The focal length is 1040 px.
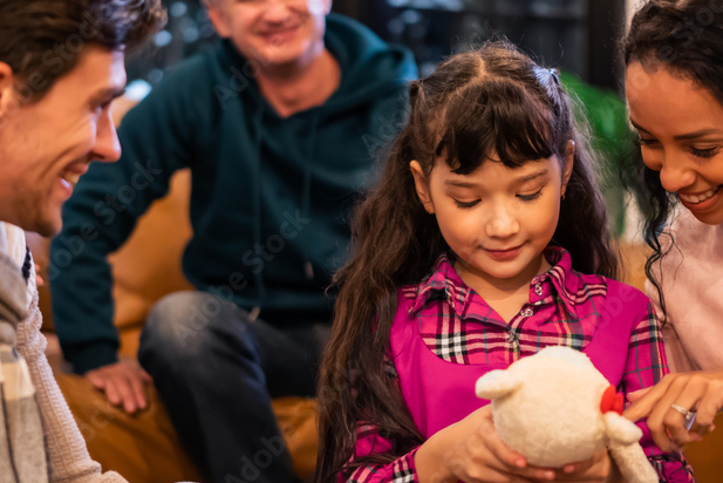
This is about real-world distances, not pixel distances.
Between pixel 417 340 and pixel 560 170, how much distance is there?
267 mm

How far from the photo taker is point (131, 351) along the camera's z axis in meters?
2.40

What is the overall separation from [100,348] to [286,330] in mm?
386

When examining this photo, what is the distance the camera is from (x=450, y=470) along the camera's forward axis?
3.65 ft

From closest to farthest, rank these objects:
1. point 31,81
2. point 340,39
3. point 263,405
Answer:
point 31,81, point 263,405, point 340,39

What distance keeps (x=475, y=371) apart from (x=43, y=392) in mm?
487

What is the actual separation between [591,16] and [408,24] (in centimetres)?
81

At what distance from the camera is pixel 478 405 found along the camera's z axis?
121cm

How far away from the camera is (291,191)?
230cm

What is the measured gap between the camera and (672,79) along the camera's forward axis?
4.08ft

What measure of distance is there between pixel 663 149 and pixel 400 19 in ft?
7.71

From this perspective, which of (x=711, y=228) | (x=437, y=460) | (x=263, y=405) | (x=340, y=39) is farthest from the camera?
(x=340, y=39)

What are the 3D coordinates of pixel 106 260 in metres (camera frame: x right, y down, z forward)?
(-0.55, 0.04, 2.24)

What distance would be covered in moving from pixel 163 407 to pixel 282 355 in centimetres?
26

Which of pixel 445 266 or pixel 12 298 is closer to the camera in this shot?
pixel 12 298

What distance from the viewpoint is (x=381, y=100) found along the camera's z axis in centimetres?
232

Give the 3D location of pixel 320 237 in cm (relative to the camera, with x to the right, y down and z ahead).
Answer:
(-9, -1, 224)

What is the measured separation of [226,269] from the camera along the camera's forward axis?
228 cm

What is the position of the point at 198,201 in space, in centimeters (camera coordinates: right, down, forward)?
(-37, -9, 237)

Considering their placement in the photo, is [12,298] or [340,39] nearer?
[12,298]

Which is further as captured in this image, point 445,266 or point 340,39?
point 340,39

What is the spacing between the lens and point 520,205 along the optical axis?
3.91ft

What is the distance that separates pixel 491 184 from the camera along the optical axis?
1.19m
